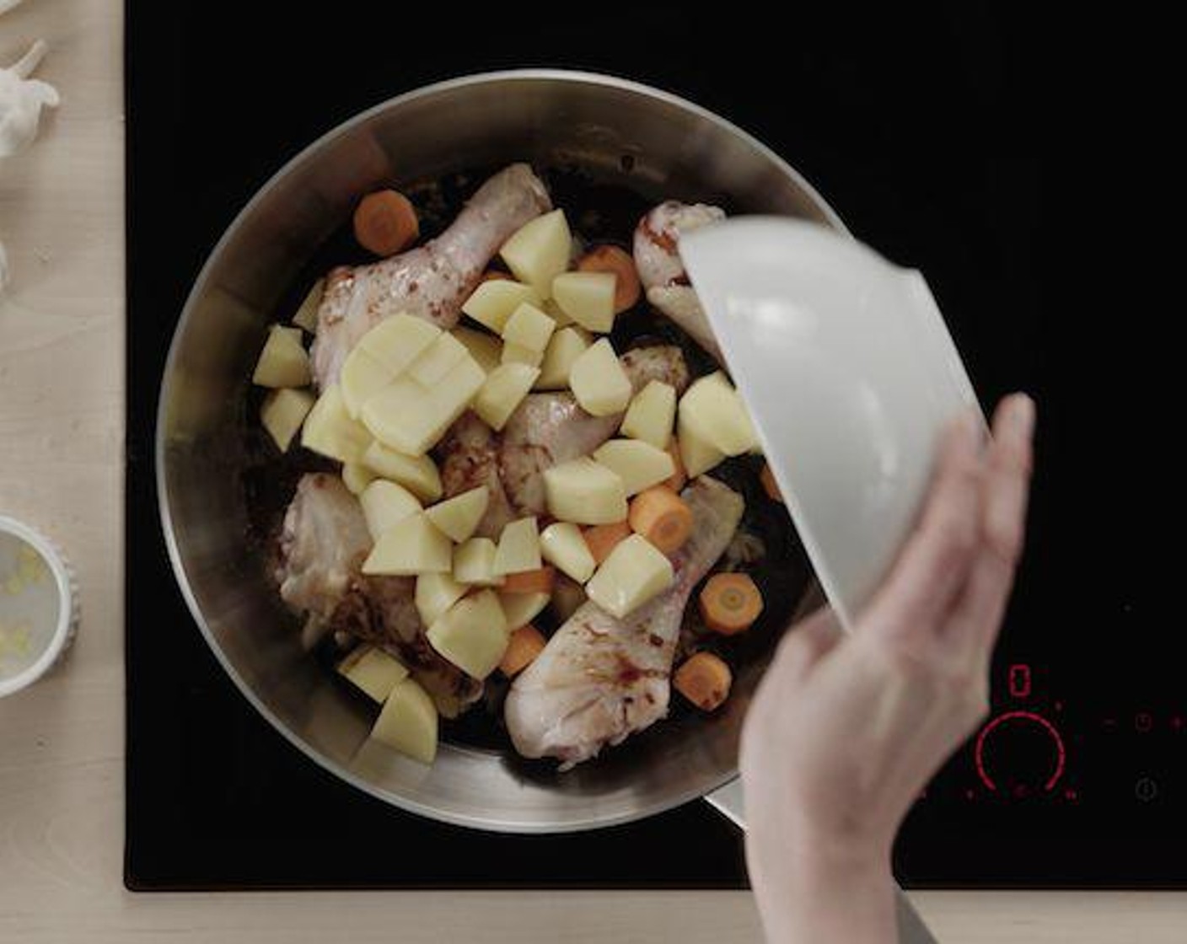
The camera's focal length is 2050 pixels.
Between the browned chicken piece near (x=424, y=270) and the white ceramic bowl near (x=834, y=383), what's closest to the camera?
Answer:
The white ceramic bowl
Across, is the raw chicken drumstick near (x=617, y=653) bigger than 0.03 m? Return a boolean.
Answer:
True
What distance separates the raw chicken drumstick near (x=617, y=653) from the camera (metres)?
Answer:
0.808 m
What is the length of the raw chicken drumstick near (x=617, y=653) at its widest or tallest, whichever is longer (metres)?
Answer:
0.131 m
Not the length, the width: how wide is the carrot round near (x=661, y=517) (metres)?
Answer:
0.026 m
